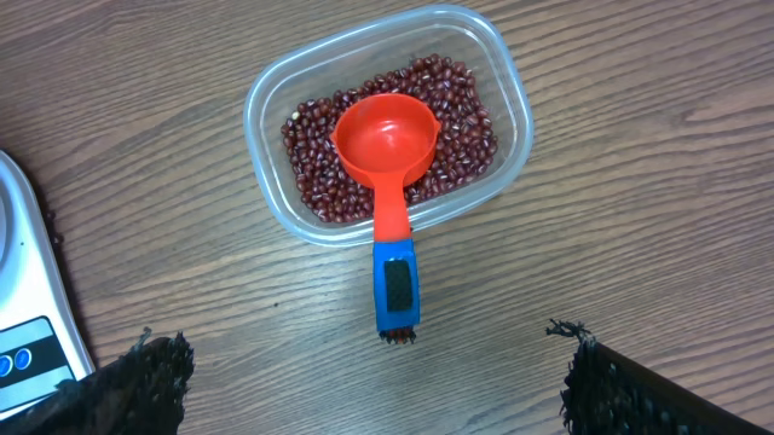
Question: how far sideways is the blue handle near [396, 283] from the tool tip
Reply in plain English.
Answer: Best guess: 0.6cm to the right.

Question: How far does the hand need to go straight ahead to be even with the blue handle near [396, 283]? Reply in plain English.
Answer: About 9.5cm along the axis.

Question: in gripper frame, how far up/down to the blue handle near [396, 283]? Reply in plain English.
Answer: Move the gripper 4.2cm down.

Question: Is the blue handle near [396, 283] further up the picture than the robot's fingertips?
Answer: Yes.

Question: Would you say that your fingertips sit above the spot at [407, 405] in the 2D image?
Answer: Yes.

